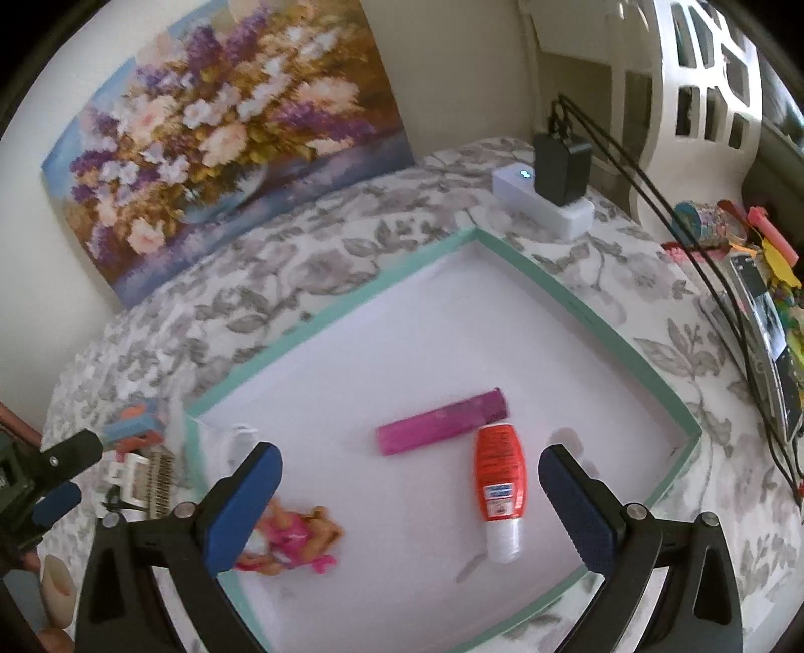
What's the pink bar's width?
=> 19 mm
how long is the pink bar
(A) 38 mm
(B) 27 mm
(C) 81 mm
(D) 56 mm
=> C
Report the depth value at the tray.
(A) 426 mm
(B) 197 mm
(C) 2005 mm
(D) 925 mm
=> B
Ranking the pink bar and the black adapter by distance from the camera, which comes out farther?
(A) the black adapter
(B) the pink bar
=> A
The flower painting and the pink doll toy: which of them is farther from the lens?
(A) the flower painting
(B) the pink doll toy
=> A
